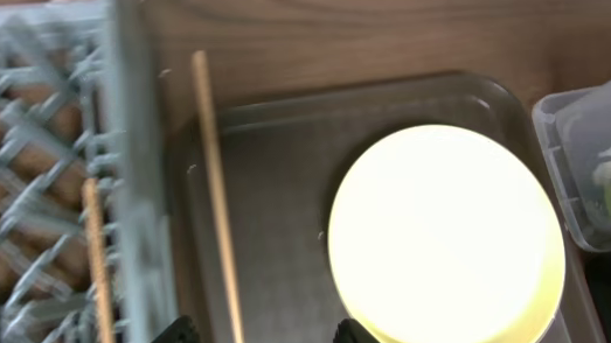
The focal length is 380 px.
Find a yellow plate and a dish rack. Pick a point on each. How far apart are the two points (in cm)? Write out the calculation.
Yellow plate: pixel (445, 243), depth ≈ 29.8 cm
Dish rack: pixel (6, 127), depth ≈ 27.1 cm
Offset across the image ≈ 33.9 cm
Depth offset = 29.8 - 27.1 = 2.7 cm
Distance = √(offset across the image² + depth offset²) = √(33.9² + 2.7²) = 34.0 cm
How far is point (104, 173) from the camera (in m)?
0.272
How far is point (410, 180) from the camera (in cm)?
30.3
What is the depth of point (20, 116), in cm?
26.9
